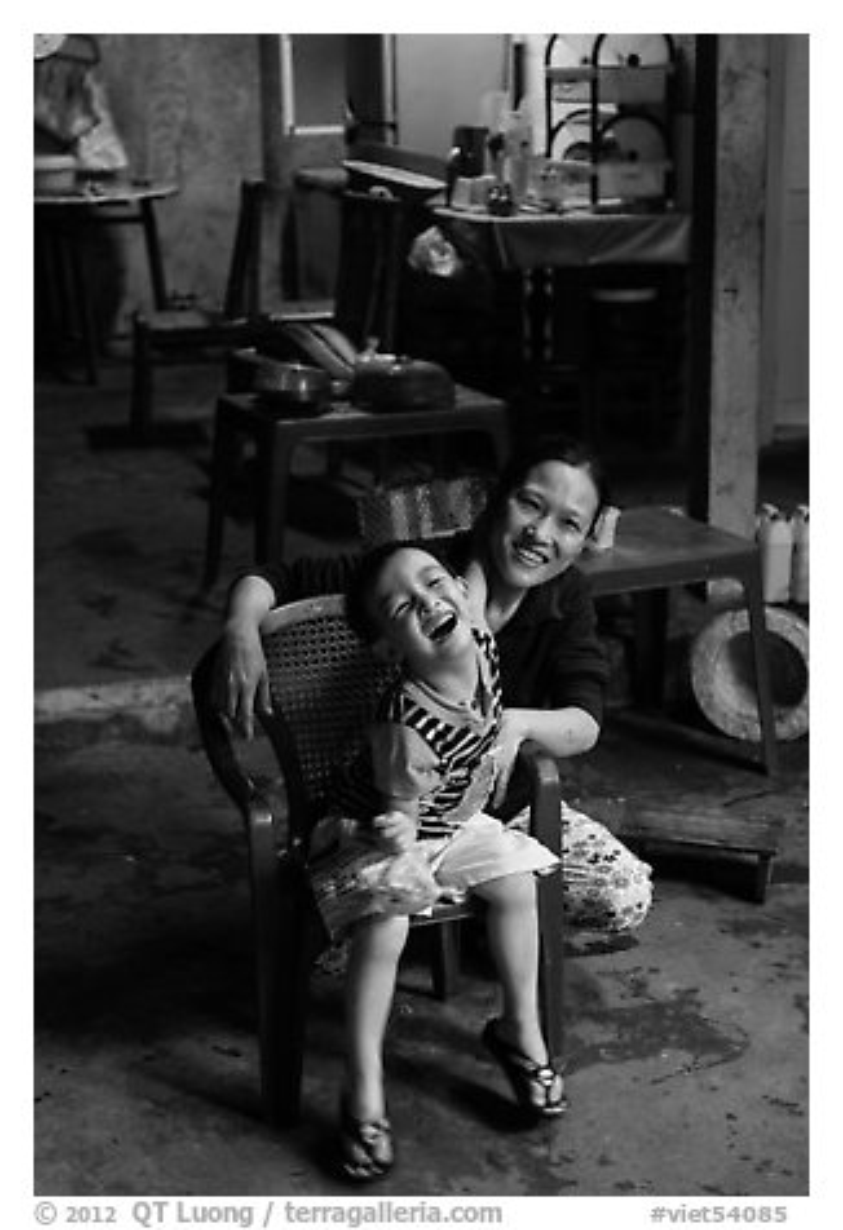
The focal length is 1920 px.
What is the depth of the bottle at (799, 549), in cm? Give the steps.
Edge pixels: (799, 504), (799, 606)
True size ≈ 27.5 cm
Apparent size = 606 - 504 = 102 px
Depth = focal length · true size / apparent size = 1920 · 27.5 / 102 = 517.6 cm
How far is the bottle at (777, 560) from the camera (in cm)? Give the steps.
Edge pixels: (774, 506), (774, 604)
True size ≈ 26.7 cm
Apparent size = 604 - 506 = 98 px
Depth = focal length · true size / apparent size = 1920 · 26.7 / 98 = 523.1 cm
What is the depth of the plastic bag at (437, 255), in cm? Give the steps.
Edge pixels: (407, 261), (461, 261)
True size ≈ 18.6 cm
Apparent size = 461 - 407 = 54 px
Depth = focal length · true size / apparent size = 1920 · 18.6 / 54 = 661.3 cm
